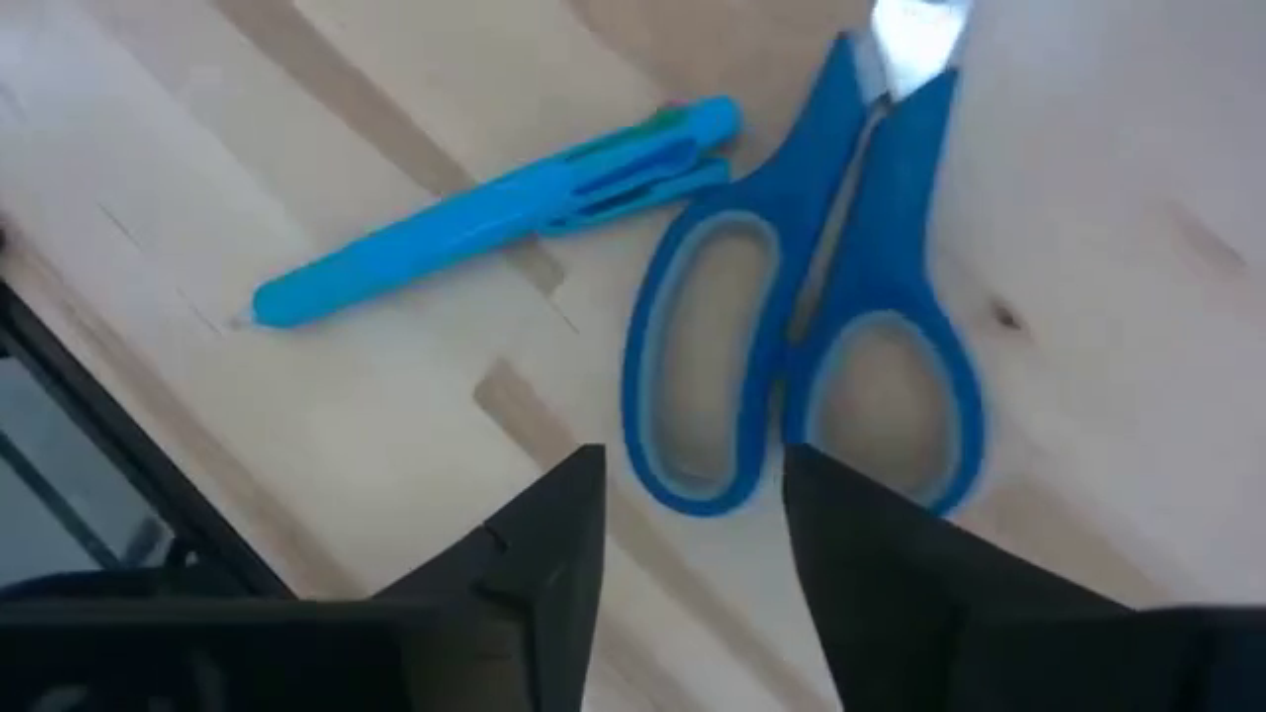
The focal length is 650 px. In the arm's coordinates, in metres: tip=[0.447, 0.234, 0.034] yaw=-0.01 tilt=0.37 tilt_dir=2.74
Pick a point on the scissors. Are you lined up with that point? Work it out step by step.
Scissors: pixel (885, 82)
Spot straight below the gripper: (735, 418)
Offset right in the image: about 0.025 m
Offset up in the image: about 0.066 m
Image right, in the arm's axes = (cos(yaw), sin(yaw)) = (cos(-0.01), sin(-0.01)) = (1.000, -0.010)
Image up, in the arm's axes = (-sin(yaw), cos(yaw)) = (0.010, 1.000)
Move = offset right * image right + offset up * image up = 0.025 * (1.000, -0.010) + 0.066 * (0.010, 1.000) = (0.026, 0.066) m
New position = tip + move = (0.447, 0.234) + (0.026, 0.066) = (0.473, 0.300) m
Length of the move = sqrt(0.026^2 + 0.066^2) = 0.071 m
Lined up (within 0.02 m)? 0.071 >= 0.02, so no
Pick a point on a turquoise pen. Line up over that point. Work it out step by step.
Turquoise pen: pixel (639, 167)
Spot straight below the gripper: (735, 418)
Offset right in the image: about -0.021 m
Offset up in the image: about 0.052 m
Image right, in the arm's axes = (cos(yaw), sin(yaw)) = (cos(-0.01), sin(-0.01)) = (1.000, -0.010)
Image up, in the arm's axes = (-sin(yaw), cos(yaw)) = (0.010, 1.000)
Move = offset right * image right + offset up * image up = -0.021 * (1.000, -0.010) + 0.052 * (0.010, 1.000) = (-0.020, 0.052) m
New position = tip + move = (0.447, 0.234) + (-0.020, 0.052) = (0.427, 0.286) m
Length of the move = sqrt((-0.020)^2 + 0.052^2) = 0.056 m
Lined up before the move (within 0.02 m)? 0.056 >= 0.02, so no
